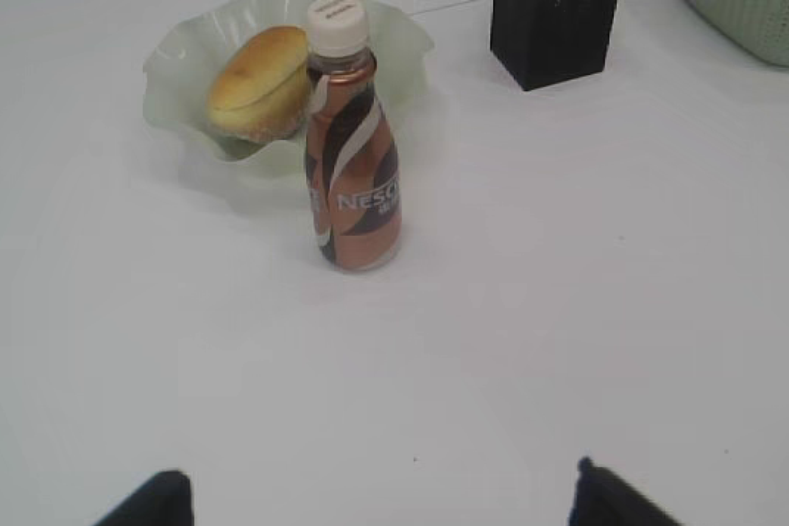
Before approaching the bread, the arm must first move 8.4 cm to the left and 3.8 cm up.
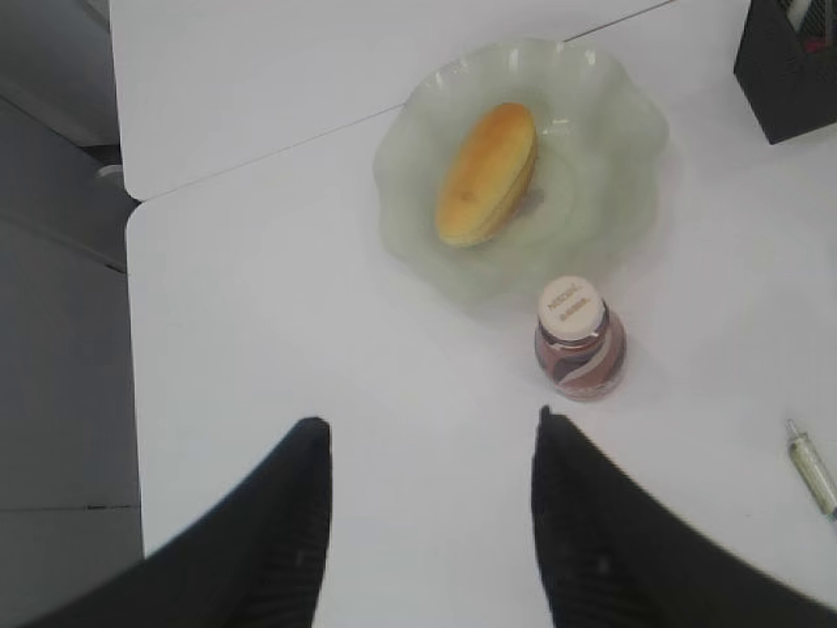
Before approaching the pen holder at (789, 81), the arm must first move 23.4 cm to the right and 4.9 cm up.
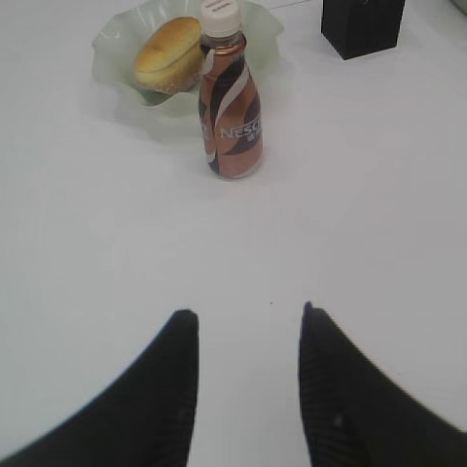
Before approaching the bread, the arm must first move 8.4 cm to the left and 3.8 cm up.
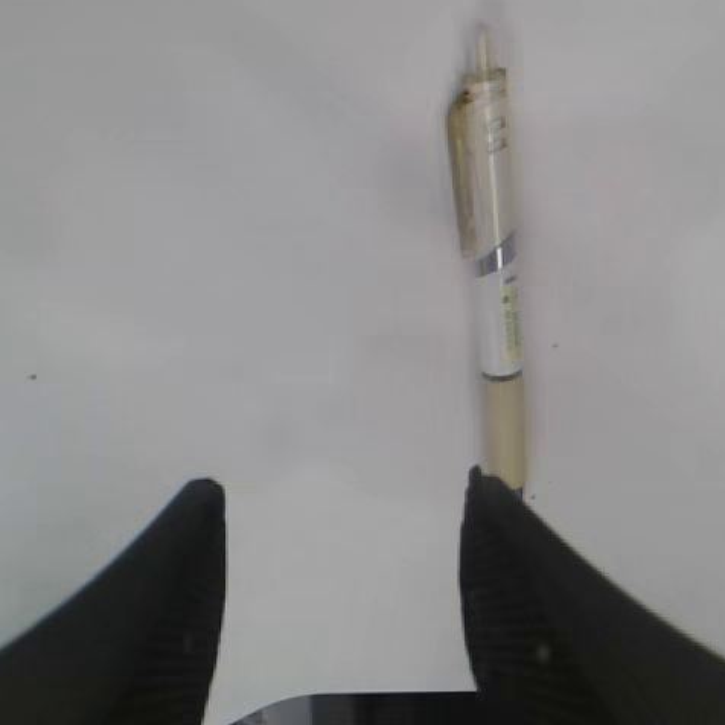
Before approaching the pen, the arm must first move 3.5 cm to the right and 5.8 cm up.
